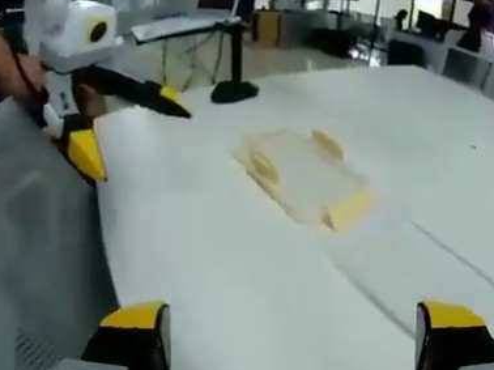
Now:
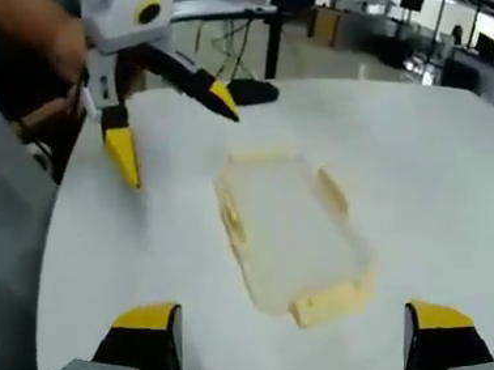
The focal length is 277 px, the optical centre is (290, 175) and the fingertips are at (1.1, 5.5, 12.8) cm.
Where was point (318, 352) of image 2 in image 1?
[350, 250]
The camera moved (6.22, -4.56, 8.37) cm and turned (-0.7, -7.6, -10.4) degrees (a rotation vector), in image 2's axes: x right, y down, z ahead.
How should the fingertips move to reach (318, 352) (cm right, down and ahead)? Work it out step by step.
Same point in image 1: (350, 250)
Lens distortion: too large to triangulate
Depth ≈ 16.2 cm
Right of the camera ≈ 1.9 cm
Down from the camera ≈ 12.2 cm
From the fingertips = (right, down, depth) − fingertips = (1.9, 12.2, 16.2) − (1.1, 5.5, 12.8) = (0.8, 6.7, 3.4) cm
Is that point where the fingertips would close? no
